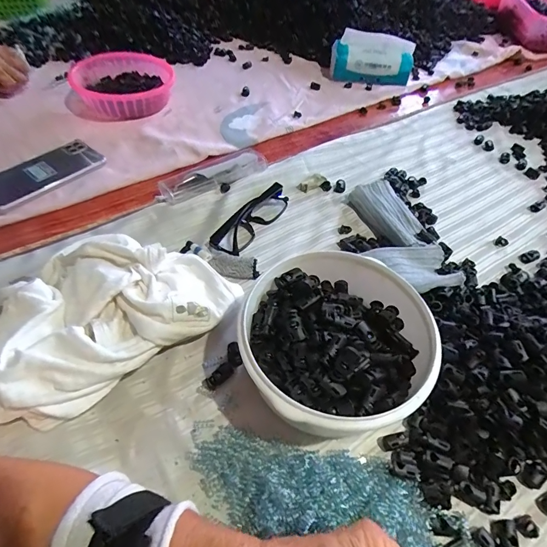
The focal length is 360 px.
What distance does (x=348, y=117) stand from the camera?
696 millimetres

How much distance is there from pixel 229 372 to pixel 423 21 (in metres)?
1.04

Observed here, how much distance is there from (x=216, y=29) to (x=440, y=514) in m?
1.26

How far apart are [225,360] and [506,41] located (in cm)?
117.9

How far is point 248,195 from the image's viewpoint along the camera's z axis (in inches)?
19.30

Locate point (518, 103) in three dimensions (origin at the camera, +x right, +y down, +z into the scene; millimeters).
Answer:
(466, -324, 692)

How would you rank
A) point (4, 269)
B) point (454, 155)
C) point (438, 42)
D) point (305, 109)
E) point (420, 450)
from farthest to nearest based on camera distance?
1. point (438, 42)
2. point (305, 109)
3. point (454, 155)
4. point (4, 269)
5. point (420, 450)

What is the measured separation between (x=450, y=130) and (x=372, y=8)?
0.47m

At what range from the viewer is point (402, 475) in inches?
11.13

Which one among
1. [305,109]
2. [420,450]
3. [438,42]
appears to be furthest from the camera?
[438,42]

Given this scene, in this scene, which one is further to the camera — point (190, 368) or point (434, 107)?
point (434, 107)

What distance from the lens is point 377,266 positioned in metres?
0.34

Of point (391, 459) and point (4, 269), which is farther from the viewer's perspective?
point (4, 269)

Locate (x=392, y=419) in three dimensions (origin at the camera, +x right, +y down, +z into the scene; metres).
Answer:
(0.084, 0.103, 0.257)

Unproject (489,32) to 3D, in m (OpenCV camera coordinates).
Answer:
(0.613, -0.685, 1.032)

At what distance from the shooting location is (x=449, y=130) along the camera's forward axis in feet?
2.18

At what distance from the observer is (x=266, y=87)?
784 mm

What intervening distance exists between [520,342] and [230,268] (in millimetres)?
294

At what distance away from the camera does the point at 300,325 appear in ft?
1.00

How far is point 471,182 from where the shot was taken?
56.4 cm

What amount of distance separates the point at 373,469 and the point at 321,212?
0.33 m

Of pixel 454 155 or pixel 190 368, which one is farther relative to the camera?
pixel 454 155

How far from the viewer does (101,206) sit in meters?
0.53
